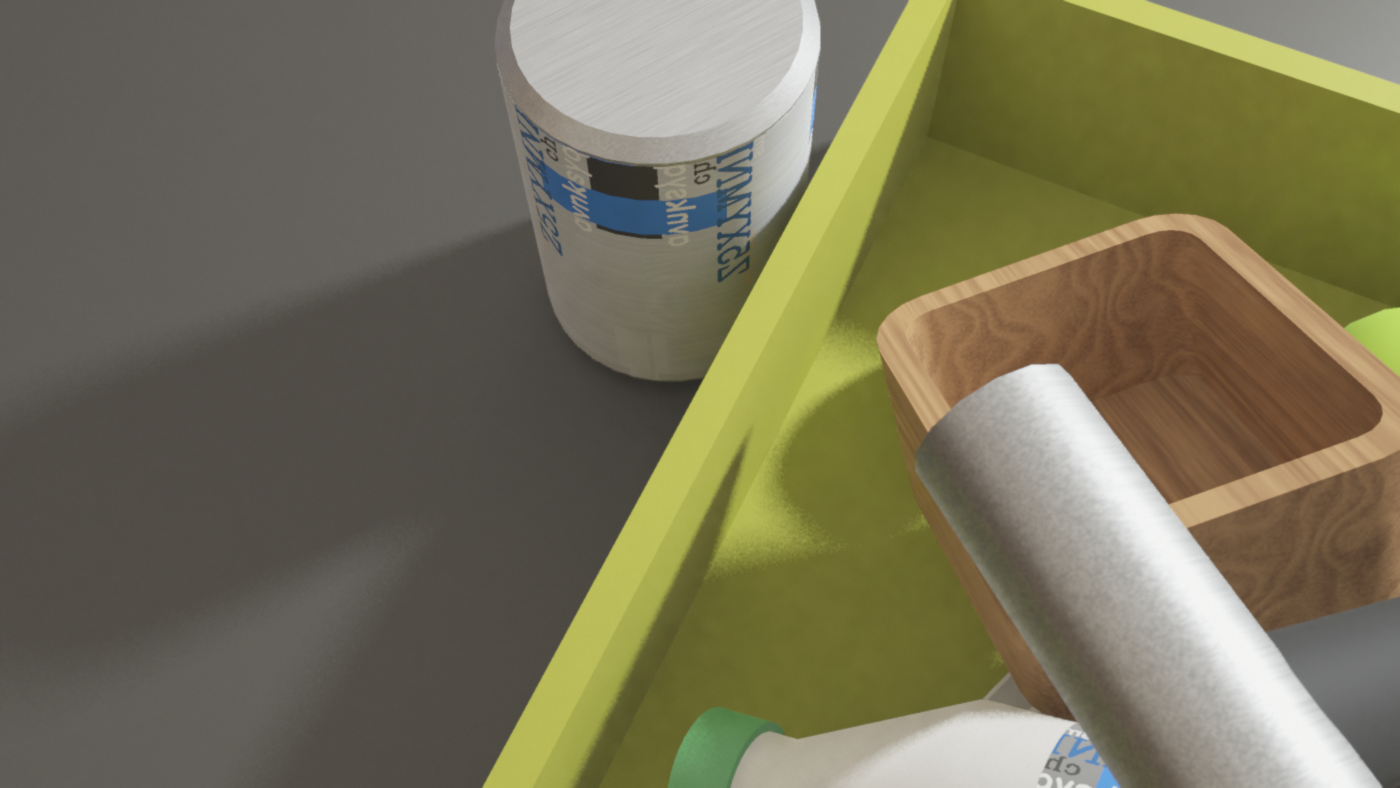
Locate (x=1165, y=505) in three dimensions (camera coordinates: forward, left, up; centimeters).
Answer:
(18.3, -6.3, -1.5)

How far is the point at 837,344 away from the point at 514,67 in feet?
0.436

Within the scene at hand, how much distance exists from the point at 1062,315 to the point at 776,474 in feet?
0.297

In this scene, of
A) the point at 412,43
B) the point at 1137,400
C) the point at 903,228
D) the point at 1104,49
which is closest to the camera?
the point at 1137,400

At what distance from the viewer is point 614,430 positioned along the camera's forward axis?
378 mm

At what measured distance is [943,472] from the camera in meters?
0.192

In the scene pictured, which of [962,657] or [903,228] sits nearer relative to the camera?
[962,657]

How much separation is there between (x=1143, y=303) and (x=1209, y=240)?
0.025m

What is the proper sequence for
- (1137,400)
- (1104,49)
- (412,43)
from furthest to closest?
(412,43) → (1104,49) → (1137,400)

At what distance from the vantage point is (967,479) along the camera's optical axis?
188 mm

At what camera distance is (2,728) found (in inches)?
13.48

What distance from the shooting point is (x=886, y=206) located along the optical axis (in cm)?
39.6

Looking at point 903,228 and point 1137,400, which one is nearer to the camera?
point 1137,400

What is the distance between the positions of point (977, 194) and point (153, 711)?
0.273 meters

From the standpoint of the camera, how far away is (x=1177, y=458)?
1.031 ft

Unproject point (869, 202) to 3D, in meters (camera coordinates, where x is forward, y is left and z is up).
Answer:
(0.363, -0.046, 0.052)

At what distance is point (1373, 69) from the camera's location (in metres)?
0.432

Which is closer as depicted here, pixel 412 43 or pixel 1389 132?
pixel 1389 132

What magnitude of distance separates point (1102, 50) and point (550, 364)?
0.174m

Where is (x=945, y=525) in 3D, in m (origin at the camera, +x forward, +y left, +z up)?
(0.299, -0.055, -0.029)

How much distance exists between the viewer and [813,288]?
1.095ft

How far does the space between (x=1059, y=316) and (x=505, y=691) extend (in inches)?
6.59

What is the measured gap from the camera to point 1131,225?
31.7 cm
